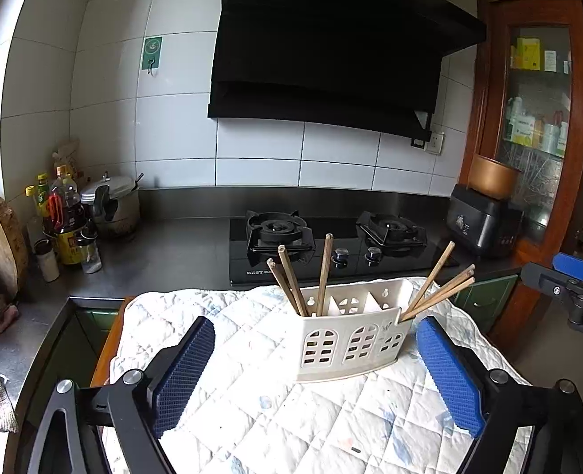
**Looking at this photo, what's the depth of the surface at 104,324?
1. 566 mm
2. 348 mm**
1.

**For this image, is the camera closer to the surface at 347,164 or not, when compared with the surface at 423,291?
1. Yes
2. No**
2.

**Is the surface at 168,41 at a shallower depth than the surface at 355,139?
1. No
2. Yes**
2.

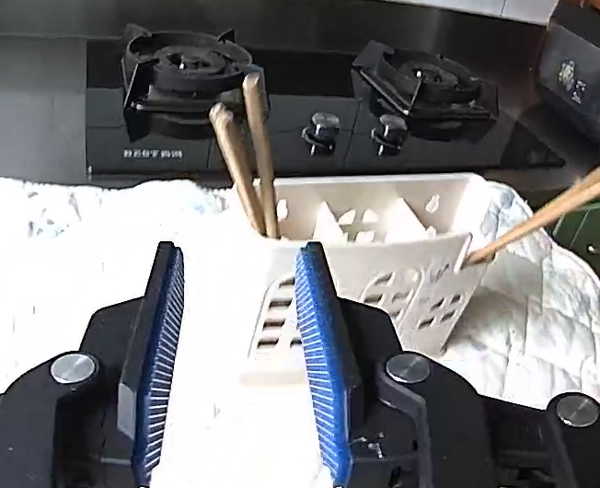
**Looking at this photo, what's the depth of the surface at 404,410?
1. 36 mm
2. 82 mm
3. 55 mm**
2.

**For this image, is the camera closer to the surface at 109,475 or not, when compared with the surface at 572,367?
1. Yes
2. No**
1.

**Is the surface at 469,24 at a shallower depth than the surface at 75,191?
1. Yes
2. No**
2.

